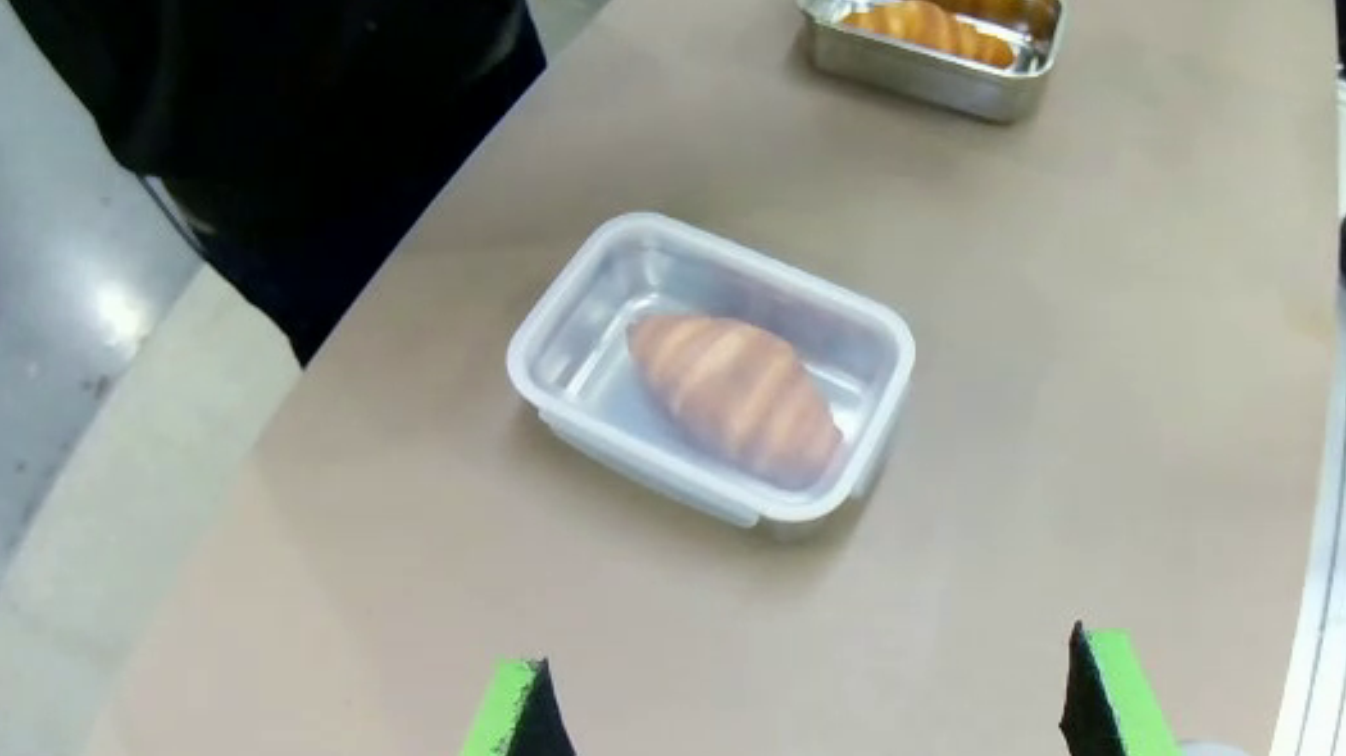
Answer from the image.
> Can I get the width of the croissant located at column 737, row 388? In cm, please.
7.1 centimetres
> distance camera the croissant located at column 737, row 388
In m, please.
0.471 metres
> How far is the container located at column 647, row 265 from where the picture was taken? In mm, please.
536 millimetres
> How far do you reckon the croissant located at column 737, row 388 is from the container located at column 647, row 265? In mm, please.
112 millimetres
